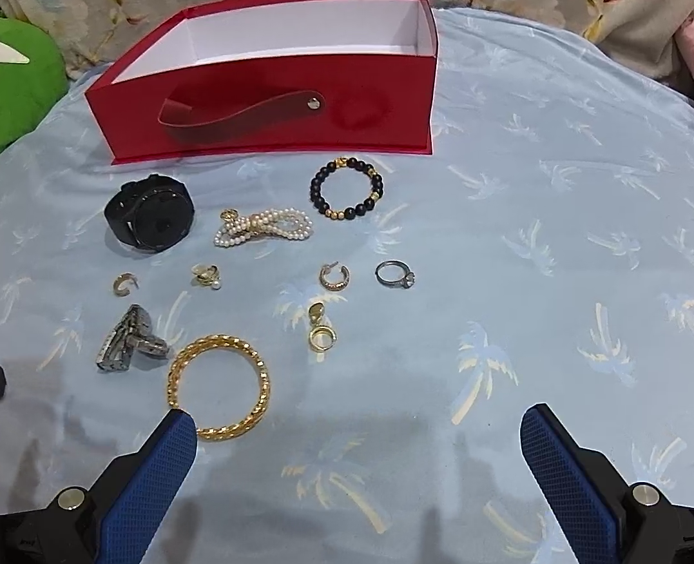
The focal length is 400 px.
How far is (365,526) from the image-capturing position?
15.3 cm

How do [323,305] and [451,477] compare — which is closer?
[451,477]

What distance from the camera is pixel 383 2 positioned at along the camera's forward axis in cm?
41.5

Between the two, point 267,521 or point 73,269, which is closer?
point 267,521

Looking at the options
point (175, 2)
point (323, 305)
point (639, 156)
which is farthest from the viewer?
point (175, 2)

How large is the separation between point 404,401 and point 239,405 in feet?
0.275

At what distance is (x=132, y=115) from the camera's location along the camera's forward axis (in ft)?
1.030

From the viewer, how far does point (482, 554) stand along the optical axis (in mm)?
139

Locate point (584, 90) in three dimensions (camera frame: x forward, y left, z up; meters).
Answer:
(0.434, -0.323, 0.269)

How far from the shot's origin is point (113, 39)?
0.525m

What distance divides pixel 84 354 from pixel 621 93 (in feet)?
2.277

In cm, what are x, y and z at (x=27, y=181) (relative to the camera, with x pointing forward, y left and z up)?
(36.8, 39.8, 13.1)

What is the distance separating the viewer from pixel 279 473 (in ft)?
0.558

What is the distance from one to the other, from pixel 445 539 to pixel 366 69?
303 millimetres

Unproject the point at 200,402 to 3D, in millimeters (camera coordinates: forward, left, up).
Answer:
(195, 78, -63)

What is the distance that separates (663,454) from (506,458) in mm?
100

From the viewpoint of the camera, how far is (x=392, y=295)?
23.3 centimetres

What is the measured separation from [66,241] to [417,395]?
1.027 ft

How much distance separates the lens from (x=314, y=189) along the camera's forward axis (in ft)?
0.966

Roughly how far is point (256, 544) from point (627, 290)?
0.274 metres

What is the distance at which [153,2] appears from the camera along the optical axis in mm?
482

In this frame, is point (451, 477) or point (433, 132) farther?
point (433, 132)

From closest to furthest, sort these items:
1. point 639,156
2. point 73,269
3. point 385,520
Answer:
point 385,520, point 73,269, point 639,156
